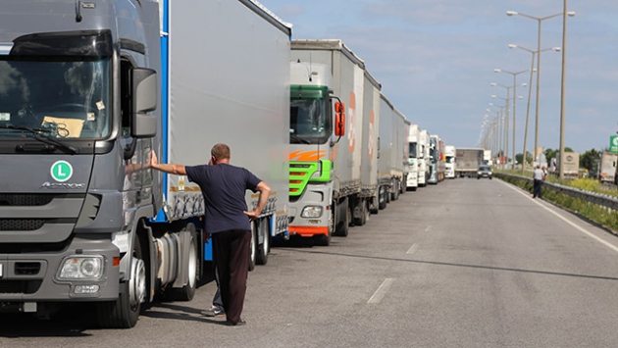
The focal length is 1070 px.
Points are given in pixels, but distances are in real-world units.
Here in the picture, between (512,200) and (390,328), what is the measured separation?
3627 cm

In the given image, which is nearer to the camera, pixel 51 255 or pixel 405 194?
pixel 51 255

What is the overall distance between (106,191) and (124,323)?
1.54m

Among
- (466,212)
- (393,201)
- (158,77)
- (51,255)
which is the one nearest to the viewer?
(51,255)

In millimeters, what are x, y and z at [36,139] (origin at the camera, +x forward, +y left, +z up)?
(8688, 2217, 280)

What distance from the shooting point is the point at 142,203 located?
9.83m

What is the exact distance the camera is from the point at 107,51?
8906mm

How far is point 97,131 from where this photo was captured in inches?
348

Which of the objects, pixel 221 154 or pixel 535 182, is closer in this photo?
pixel 221 154

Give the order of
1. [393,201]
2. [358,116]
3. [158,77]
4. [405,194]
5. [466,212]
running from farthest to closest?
[405,194] > [393,201] > [466,212] > [358,116] > [158,77]

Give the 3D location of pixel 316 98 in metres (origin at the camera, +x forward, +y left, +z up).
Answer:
(19.83, -0.14, 1.40)

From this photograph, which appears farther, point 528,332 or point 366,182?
point 366,182

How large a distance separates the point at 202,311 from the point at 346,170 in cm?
1179

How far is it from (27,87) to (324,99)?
1142 centimetres

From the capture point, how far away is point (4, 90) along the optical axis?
8781mm

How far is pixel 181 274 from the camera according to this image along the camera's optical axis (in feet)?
37.7

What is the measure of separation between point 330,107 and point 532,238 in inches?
239

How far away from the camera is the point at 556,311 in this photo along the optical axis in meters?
11.6

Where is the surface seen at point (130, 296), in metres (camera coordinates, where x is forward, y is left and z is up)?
(9.70, 1.62, -1.12)

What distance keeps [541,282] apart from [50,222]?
788 cm

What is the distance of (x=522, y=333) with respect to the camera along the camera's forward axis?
9.96 meters

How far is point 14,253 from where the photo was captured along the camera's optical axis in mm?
8797

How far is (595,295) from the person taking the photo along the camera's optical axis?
43.4 feet
